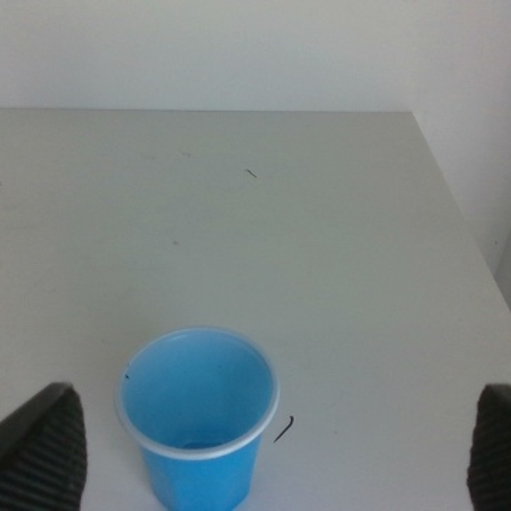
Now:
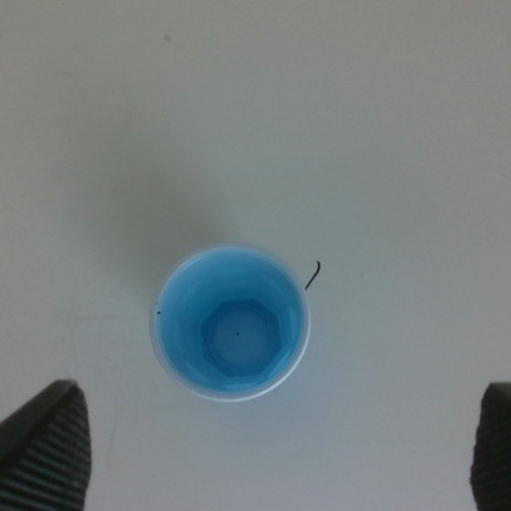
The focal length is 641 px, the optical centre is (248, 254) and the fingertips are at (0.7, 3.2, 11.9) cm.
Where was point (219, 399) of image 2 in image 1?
[185, 456]
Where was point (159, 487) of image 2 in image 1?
out of view
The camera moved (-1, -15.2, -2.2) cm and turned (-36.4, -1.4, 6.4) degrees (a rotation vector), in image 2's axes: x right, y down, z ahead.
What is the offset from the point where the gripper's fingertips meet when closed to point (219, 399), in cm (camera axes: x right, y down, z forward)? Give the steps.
In image 1: (185, 456)
Lens distortion: small
Without the rotation = (185, 456) rotated by (36.4, 1.4, -6.4) degrees = (200, 40)
Shift in y = 40 - 399 = -359 px
Pixels from centre = 40 - 254 = -214 px
Depth = (focal length * move down - pixels from centre * move ahead) / shift = (641 * (-15.2) - (-214) * (-2.2)) / (-359) = (-9743.2 - 470.8) / (-359) = -10214 / (-359) = 28.5 cm
Right of the camera = (x - centre x) * depth / focal length = (219 - 248) * 28.5 / 641 = -1.3 cm
Down from the camera = (y - centre y) * depth / focal length = (399 - 254) * 28.5 / 641 = 6.4 cm
Offset = (right, down, depth) - fingertips = (-1.3, 6.4, 28.5) - (0.7, 3.2, 11.9) = (-2.0, 3.2, 16.6) cm
Would closing now pinch that exact spot? no
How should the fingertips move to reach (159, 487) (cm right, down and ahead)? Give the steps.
In image 1: out of view, so can't triangulate
Depth by eye: about 35.0 cm
Right of the camera = (x - centre x) * depth / focal length = (159 - 248) * 35.0 / 641 = -4.9 cm
Down from the camera = (y - centre y) * depth / focal length = (487 - 254) * 35.0 / 641 = 12.7 cm
Offset = (right, down, depth) - fingertips = (-4.9, 12.7, 35.0) - (0.7, 3.2, 11.9) = (-5.6, 9.5, 23.1) cm
Would closing now pinch that exact spot? no
